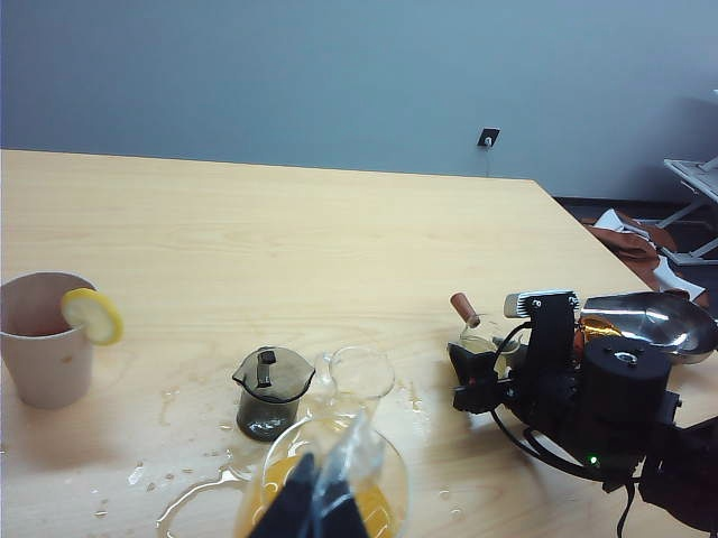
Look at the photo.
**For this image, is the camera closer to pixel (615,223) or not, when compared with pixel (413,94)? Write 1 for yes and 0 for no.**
0

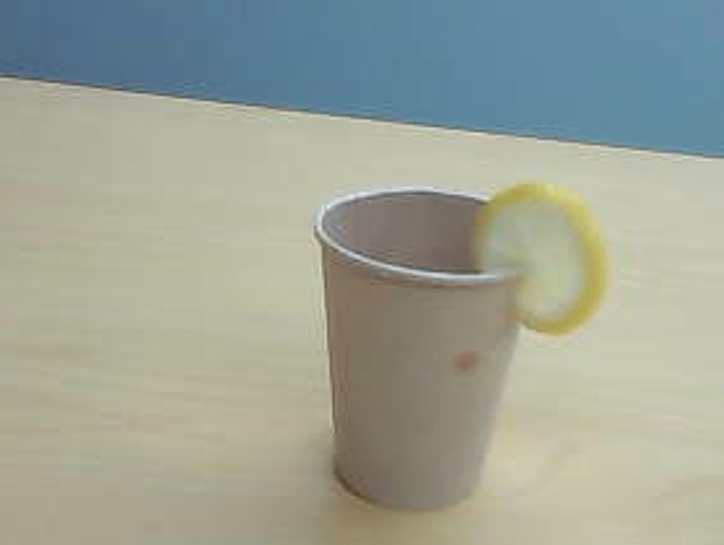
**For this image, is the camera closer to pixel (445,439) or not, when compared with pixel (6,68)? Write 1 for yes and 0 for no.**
1

